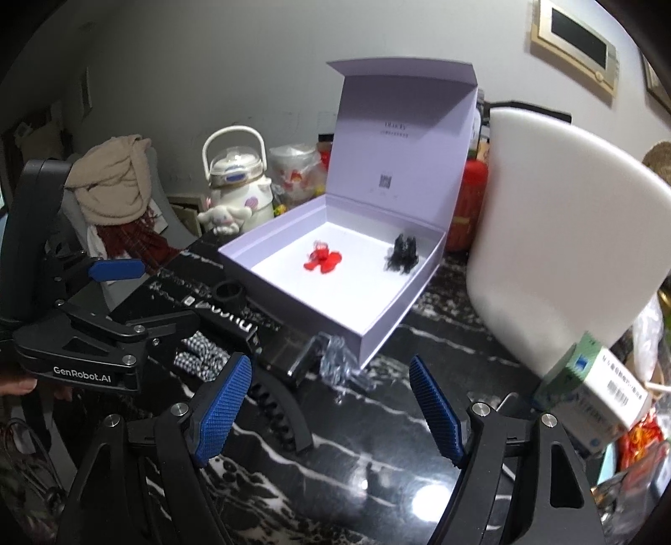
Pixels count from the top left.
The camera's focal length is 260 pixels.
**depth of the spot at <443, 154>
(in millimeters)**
Approx. 295 mm

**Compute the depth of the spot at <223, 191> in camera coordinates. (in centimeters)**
Approx. 32.5 cm

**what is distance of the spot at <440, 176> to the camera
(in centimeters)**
Approx. 30.9 cm

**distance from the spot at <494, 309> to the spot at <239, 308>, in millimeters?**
Approx. 309 mm

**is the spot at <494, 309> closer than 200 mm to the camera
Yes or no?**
No

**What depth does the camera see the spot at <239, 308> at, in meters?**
Approx. 0.302 m

